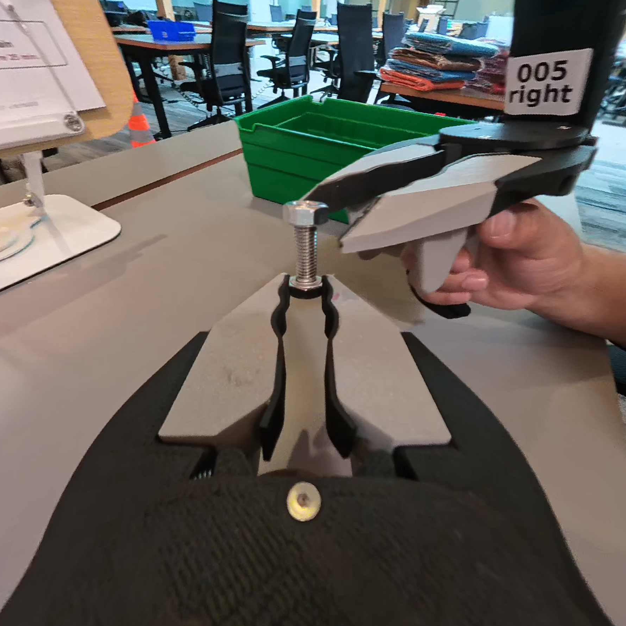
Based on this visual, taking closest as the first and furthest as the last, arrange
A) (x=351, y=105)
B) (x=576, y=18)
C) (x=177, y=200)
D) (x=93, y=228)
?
1. (x=576, y=18)
2. (x=93, y=228)
3. (x=177, y=200)
4. (x=351, y=105)

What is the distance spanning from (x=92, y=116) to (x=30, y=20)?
64mm

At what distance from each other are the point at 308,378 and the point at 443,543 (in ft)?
0.587

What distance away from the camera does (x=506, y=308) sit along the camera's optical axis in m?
0.222

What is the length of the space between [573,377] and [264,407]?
0.285 metres

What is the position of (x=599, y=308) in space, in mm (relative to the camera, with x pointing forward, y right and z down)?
(221, 217, -4)

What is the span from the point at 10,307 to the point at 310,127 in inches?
19.55

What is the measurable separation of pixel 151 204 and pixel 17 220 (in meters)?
0.149

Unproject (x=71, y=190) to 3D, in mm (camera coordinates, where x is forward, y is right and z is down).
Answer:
(405, -357, -182)

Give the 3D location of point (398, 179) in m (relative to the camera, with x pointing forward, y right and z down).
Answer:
(0.153, 0.046, -0.073)

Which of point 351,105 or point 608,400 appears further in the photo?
point 351,105

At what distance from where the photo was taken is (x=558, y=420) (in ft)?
0.705

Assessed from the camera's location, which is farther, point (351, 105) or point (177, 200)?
point (351, 105)

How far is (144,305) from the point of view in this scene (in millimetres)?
263

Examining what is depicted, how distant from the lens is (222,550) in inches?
1.78

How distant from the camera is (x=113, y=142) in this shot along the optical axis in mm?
2690

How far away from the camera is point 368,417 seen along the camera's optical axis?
69 mm

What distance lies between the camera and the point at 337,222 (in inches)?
15.30

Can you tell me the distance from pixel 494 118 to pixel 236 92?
2362 millimetres

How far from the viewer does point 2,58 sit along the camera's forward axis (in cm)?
19.8

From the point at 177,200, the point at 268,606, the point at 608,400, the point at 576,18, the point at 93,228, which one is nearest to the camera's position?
the point at 268,606

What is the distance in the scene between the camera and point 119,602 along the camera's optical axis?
0.040 metres

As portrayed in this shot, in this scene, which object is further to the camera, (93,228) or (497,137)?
(93,228)
